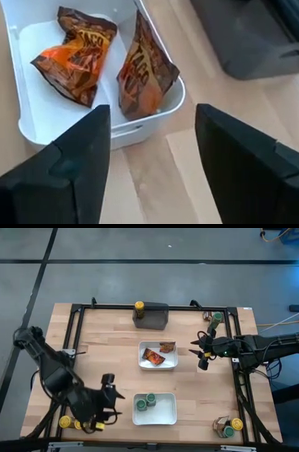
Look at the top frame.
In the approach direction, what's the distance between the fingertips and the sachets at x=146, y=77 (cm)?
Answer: 14.5 cm from the fingertips.
